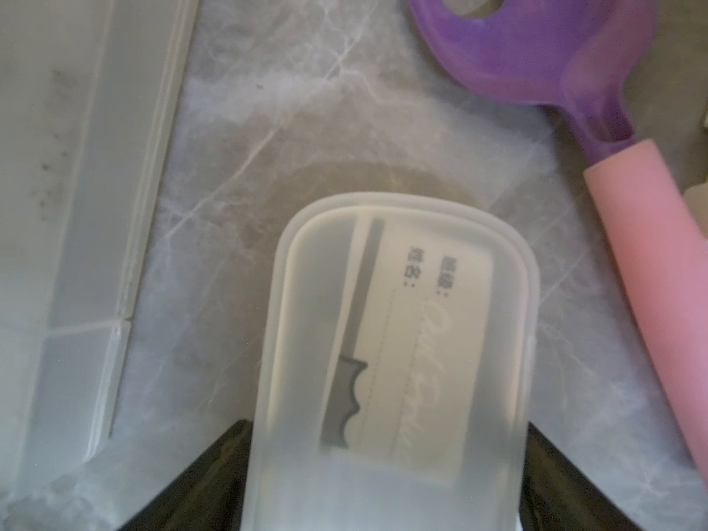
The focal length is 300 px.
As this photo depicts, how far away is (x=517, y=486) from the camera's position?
0.259 ft

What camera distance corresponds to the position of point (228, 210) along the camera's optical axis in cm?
9.8

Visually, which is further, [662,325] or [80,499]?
[80,499]

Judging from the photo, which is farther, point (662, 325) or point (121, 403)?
point (121, 403)

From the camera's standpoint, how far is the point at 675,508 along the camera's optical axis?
8.6 cm

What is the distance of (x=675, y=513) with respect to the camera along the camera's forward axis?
0.282 ft

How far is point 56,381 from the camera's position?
0.09 m

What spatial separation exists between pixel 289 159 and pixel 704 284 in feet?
0.39

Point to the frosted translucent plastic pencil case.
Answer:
[384, 348]

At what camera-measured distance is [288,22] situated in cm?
9.7

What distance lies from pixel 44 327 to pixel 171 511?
0.06 metres

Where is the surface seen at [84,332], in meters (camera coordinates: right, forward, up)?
(-0.079, 0.092, -0.019)

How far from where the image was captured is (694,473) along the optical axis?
8.6 centimetres

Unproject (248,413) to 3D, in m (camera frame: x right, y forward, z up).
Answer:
(-0.033, 0.097, -0.044)

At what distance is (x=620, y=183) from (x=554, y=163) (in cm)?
1.8

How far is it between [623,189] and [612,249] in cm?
1.9

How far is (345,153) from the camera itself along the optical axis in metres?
0.10
